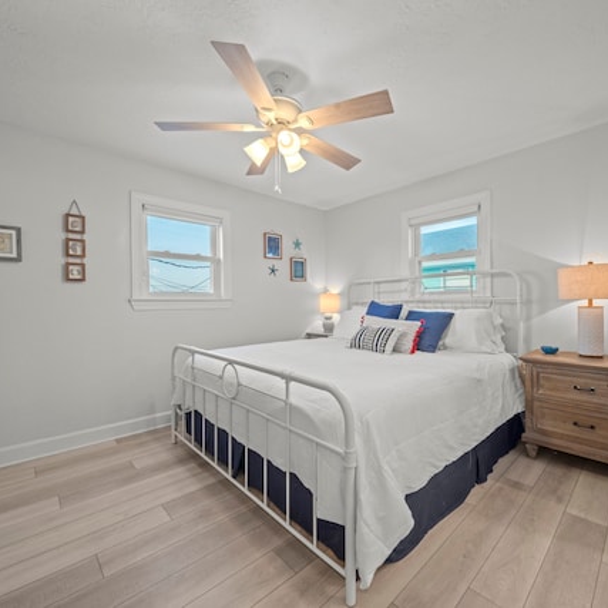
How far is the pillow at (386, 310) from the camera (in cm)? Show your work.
Edges: (366, 307), (401, 312)
Real size ~ 32.7 cm
Size in the image = sqrt((401 - 366)**2 + (312 - 307)**2) = 35 px
Focal length ~ 340 px
Depth = focal length * real size / size in the image = 340 * 32.7 / 35 = 317.7 cm
